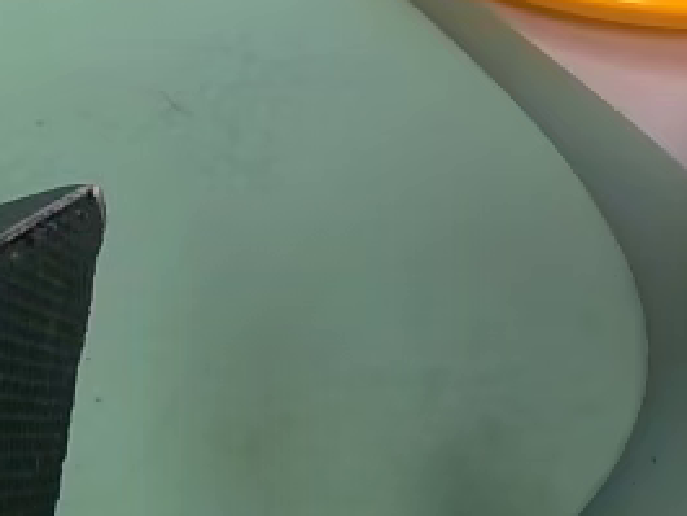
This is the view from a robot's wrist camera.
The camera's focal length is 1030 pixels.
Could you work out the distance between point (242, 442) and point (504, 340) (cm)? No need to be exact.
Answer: about 5 cm
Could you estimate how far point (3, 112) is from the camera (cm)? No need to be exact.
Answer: about 25 cm
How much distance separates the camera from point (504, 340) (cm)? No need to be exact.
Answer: about 20 cm
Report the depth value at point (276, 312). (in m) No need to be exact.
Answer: about 0.21 m
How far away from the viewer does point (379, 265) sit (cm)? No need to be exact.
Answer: about 21 cm
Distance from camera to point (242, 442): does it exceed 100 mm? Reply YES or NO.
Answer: YES
